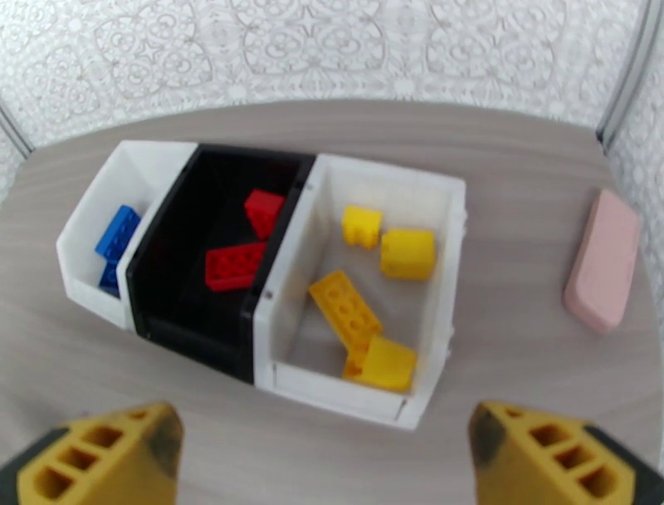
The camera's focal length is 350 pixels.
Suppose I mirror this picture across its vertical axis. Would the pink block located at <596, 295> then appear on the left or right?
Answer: left
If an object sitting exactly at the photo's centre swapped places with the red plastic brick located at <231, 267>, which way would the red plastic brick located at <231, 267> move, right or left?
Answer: right
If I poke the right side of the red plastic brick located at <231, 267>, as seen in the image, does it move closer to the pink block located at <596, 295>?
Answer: no
